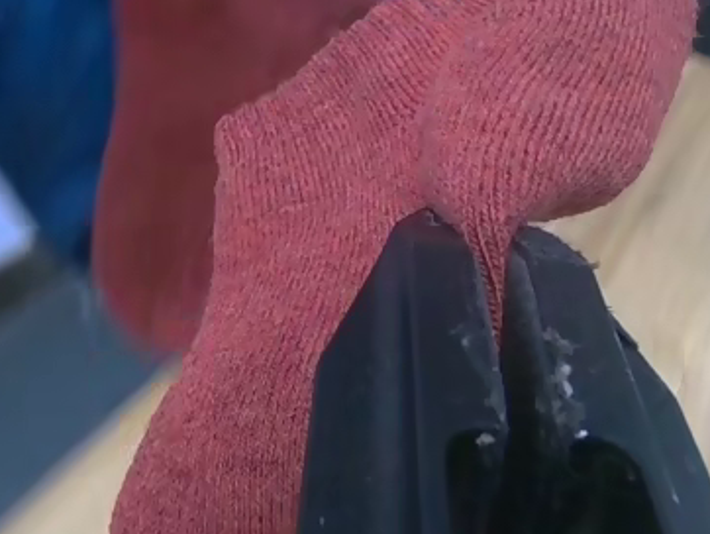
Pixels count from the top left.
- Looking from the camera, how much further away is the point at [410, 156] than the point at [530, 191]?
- 2.6 cm
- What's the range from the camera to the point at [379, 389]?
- 6.6 cm
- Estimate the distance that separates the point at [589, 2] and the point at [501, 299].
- 5.2 cm
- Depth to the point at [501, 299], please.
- 8.2 cm
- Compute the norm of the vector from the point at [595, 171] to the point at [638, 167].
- 1.0 cm
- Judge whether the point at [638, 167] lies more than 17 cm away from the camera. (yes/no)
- no
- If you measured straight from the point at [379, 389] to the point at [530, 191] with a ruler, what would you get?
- 3.7 cm
